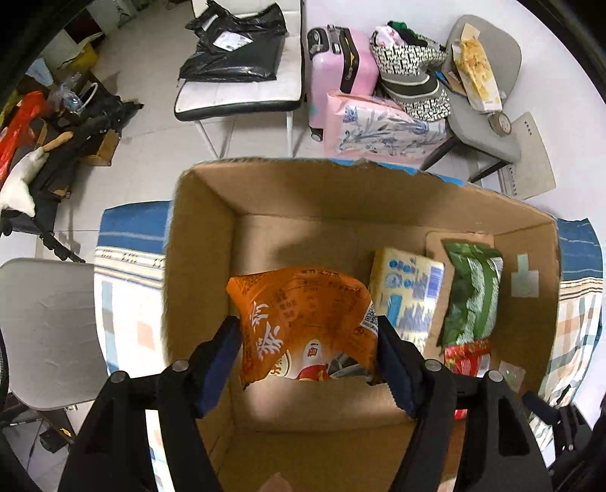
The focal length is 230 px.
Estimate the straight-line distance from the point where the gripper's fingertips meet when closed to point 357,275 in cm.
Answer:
10.9

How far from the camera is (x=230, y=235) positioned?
0.693 ft

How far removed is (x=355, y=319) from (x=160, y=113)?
1.572 metres

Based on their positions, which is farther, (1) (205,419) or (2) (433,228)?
(2) (433,228)

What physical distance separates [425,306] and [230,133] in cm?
116.4

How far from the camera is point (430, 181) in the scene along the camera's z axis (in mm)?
126

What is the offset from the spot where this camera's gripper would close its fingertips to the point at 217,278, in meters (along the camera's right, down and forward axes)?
(-0.074, -0.017, 0.055)

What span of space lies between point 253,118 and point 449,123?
0.906 metres

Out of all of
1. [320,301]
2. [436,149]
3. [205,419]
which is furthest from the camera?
[436,149]

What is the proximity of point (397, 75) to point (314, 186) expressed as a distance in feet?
2.298

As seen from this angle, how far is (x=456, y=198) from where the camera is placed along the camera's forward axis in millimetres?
142

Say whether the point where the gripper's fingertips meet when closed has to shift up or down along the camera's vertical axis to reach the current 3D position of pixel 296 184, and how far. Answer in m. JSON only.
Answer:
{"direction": "up", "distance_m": 0.083}

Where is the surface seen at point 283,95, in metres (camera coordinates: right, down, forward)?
(-0.065, -0.485, 0.577)

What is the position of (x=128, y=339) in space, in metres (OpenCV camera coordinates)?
(-0.212, 0.099, 0.207)

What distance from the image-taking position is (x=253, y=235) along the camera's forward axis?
223mm

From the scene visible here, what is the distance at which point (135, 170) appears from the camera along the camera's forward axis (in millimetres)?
980

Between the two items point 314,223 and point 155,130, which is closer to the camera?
point 314,223

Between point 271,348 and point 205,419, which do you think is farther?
point 205,419

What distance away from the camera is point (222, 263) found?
0.642 feet

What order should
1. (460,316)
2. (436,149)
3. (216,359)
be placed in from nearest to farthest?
(216,359), (460,316), (436,149)

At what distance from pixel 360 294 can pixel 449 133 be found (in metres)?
0.915

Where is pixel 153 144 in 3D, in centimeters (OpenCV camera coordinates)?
(-85.8, -63.7, 99.4)

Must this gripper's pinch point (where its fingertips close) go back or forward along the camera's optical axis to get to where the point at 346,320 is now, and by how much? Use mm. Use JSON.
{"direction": "back", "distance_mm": 32}

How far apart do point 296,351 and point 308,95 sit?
90.8 centimetres

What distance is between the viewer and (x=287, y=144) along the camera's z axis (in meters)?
1.009

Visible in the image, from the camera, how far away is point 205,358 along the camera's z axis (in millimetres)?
76

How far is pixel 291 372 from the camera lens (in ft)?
0.332
